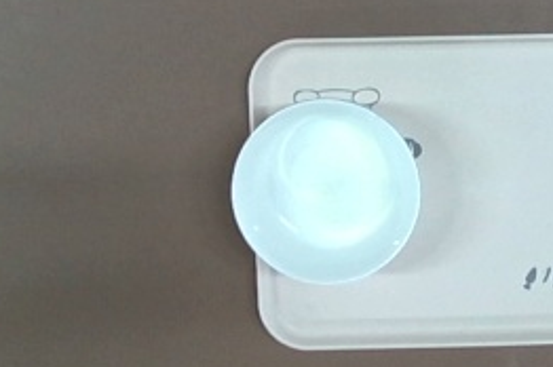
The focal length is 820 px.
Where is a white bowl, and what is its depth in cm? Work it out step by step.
Position in the image: (326, 188)
Endpoints: (233, 191), (418, 191)
Span in the image = 418 - 233 = 185 px
Actual span ≈ 11.9 cm
Distance from the camera = focal length · actual span / span in the image = 820 · 11.9 / 185 = 52.7 cm
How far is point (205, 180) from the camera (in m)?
0.574
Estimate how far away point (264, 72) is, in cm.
56.2
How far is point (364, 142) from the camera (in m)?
0.547
